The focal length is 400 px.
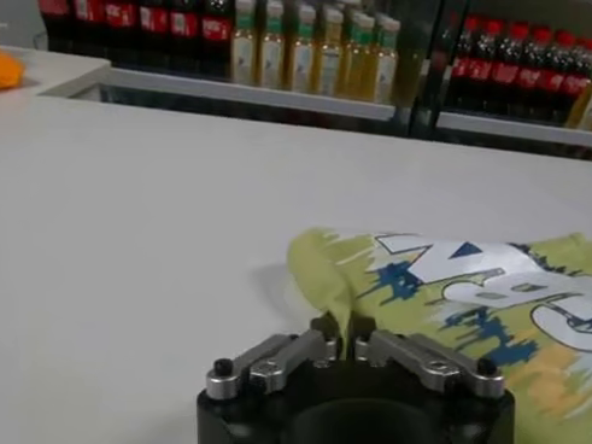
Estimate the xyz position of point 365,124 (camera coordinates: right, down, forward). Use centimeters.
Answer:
(21.3, -29.2, 119.4)

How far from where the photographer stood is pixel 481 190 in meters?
0.444

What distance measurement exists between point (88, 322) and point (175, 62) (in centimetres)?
90.4

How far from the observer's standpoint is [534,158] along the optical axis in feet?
1.886

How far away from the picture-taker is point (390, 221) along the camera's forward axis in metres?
0.352

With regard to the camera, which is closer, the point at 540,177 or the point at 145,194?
the point at 145,194

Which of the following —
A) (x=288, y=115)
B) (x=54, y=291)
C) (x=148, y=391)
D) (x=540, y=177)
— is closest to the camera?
(x=148, y=391)

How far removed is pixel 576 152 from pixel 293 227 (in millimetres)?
1380

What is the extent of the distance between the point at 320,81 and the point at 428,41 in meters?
0.274

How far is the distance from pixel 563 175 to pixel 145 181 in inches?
20.96

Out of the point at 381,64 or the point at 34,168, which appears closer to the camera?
the point at 34,168

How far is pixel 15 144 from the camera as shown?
0.391 meters

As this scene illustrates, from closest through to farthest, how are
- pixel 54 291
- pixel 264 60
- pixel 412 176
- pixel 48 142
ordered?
pixel 54 291
pixel 48 142
pixel 412 176
pixel 264 60

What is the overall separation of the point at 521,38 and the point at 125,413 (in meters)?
1.181

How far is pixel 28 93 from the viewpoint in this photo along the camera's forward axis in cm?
52.3

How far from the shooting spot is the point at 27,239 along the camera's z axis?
0.269m

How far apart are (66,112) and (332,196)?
331 millimetres

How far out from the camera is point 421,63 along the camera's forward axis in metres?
0.906

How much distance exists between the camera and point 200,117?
20.51 inches

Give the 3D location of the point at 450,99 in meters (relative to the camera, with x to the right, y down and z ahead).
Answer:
(0.418, -0.330, 1.055)

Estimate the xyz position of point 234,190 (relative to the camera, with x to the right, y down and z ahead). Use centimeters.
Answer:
(-5.5, -2.9, 36.7)

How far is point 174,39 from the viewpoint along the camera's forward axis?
95.5cm

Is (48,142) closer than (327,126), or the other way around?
(48,142)
